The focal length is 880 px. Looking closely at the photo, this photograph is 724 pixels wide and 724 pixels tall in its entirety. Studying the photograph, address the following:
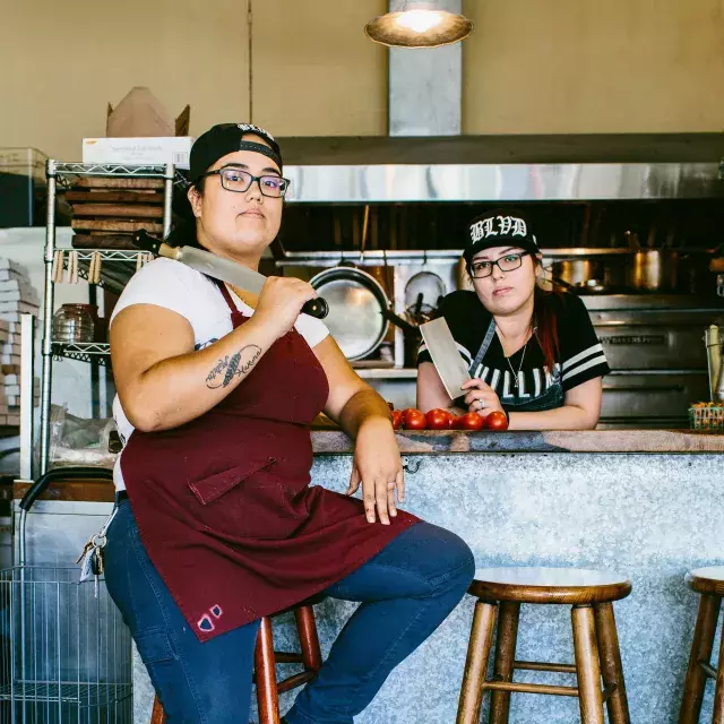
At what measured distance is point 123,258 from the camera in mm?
3502

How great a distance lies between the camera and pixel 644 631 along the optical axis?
7.80 feet

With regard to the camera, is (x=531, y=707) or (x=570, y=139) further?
(x=570, y=139)

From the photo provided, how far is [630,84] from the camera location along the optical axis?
5.58 m

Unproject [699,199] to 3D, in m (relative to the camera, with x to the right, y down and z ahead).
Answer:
(1.77, -0.85, 4.62)

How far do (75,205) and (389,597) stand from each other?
2.38 m

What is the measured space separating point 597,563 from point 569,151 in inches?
116

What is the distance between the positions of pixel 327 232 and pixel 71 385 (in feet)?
5.54

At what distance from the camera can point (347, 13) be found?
566 centimetres

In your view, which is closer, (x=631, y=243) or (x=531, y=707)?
(x=531, y=707)

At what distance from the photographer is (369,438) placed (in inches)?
74.7

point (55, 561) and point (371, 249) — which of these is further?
point (371, 249)

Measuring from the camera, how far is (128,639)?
300 centimetres

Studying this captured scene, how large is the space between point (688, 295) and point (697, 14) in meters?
2.04

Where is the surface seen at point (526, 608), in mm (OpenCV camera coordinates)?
(446, 666, 2385)

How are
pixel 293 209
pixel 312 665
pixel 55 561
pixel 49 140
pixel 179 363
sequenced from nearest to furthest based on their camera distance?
pixel 179 363 < pixel 312 665 < pixel 55 561 < pixel 293 209 < pixel 49 140

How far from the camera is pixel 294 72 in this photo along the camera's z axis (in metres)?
5.67

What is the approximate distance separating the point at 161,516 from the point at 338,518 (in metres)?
0.38

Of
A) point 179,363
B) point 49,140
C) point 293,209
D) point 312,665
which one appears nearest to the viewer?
point 179,363

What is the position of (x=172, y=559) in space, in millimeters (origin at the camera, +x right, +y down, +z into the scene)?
(-336, 351, 1564)

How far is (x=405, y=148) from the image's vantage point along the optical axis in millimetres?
4832

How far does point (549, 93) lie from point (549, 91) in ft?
0.05

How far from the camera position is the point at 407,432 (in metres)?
2.23
